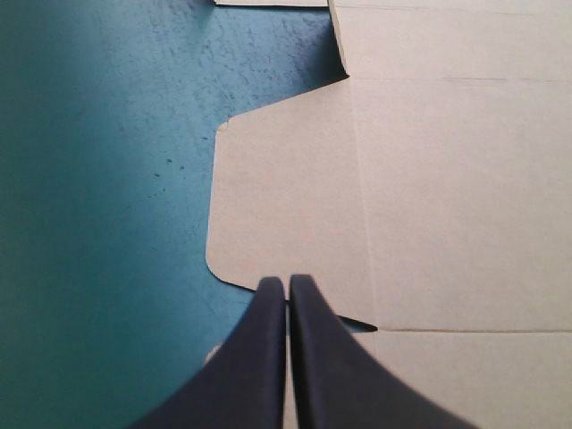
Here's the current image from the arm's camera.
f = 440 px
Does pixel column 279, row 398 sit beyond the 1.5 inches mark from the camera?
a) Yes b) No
a)
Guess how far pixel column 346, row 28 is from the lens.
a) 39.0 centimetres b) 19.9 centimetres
a)
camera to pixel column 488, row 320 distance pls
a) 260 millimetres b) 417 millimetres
a)
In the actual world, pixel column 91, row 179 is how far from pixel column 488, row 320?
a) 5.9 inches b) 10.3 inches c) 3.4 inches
b)
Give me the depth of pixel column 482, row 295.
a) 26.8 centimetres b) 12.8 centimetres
a)
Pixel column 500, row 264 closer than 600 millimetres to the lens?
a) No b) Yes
b)
